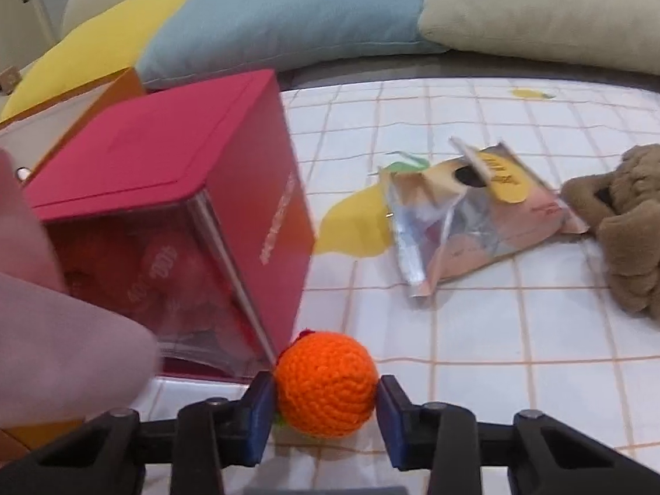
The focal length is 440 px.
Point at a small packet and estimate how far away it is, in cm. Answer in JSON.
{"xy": [478, 208], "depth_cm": 22.1}
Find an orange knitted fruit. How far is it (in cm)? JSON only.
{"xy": [326, 376], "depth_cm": 13.3}
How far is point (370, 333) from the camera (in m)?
0.230
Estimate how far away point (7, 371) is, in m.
0.096
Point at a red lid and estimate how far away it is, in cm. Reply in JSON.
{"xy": [151, 150], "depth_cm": 16.6}
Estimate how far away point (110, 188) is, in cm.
15.2
